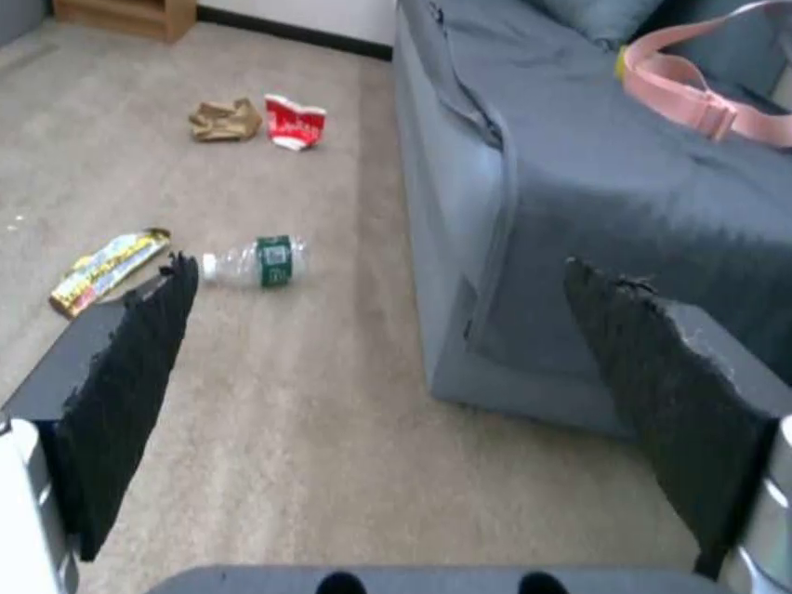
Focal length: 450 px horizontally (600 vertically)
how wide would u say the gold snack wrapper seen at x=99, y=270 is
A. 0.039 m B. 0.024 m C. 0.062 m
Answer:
C. 0.062 m
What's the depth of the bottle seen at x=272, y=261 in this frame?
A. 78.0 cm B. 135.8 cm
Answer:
A. 78.0 cm
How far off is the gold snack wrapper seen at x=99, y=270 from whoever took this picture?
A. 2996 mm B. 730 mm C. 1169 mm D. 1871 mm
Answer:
B. 730 mm
